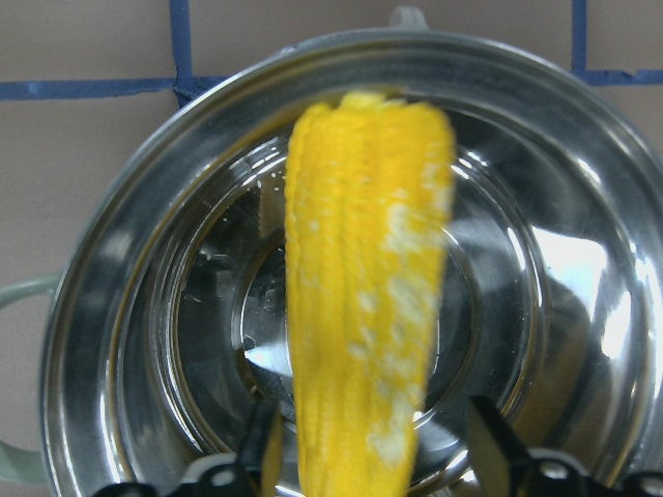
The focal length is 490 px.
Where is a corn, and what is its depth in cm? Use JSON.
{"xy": [364, 310], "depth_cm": 18.0}
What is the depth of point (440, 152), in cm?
18.2
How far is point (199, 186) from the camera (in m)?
0.173
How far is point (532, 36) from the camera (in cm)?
27.9
